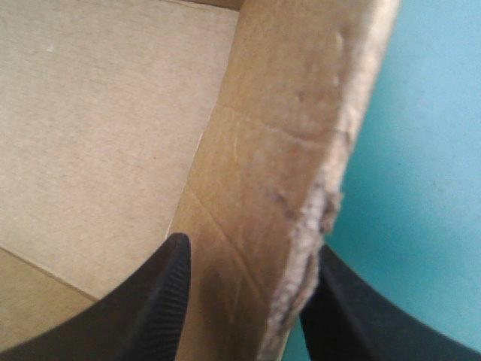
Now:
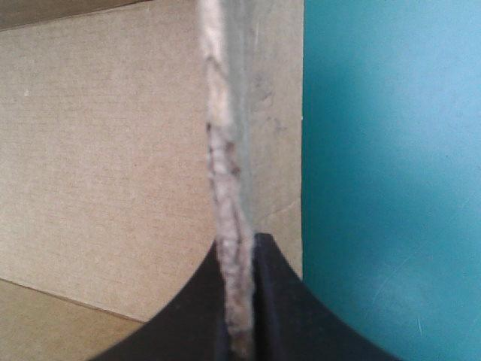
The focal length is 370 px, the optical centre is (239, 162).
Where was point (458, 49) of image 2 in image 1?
[433, 31]
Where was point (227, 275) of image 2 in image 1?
moved
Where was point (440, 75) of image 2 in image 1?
[406, 62]
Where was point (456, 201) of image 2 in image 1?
[400, 219]
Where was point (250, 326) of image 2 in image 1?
moved
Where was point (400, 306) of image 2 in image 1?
hidden
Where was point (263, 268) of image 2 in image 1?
on the gripper
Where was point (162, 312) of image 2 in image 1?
on the gripper
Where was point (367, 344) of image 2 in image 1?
on the gripper
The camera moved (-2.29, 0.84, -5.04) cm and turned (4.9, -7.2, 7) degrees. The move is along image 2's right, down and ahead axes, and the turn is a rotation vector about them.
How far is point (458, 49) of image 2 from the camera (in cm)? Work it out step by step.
Match in image 1: (433, 31)
Lens distortion: small
With the camera's turn undone = (433, 31) rotated by (-4.9, 7.2, -7) degrees = (473, 31)
Disparity in y = 31 - 49 = -18 px
Pixels from centre = 31 - 162 = -131 px
Depth = (focal length · move down - pixels from centre · move ahead) / disparity = (370 · 0.84 - (-131) · (-5.04)) / (-18) = (310.8 - 660.24) / (-18) = -349.44 / (-18) = 19.4 cm
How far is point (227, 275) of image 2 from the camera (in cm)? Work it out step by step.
Match in image 1: it moved, so can't triangulate
Depth by eye ≈ 9.1 cm
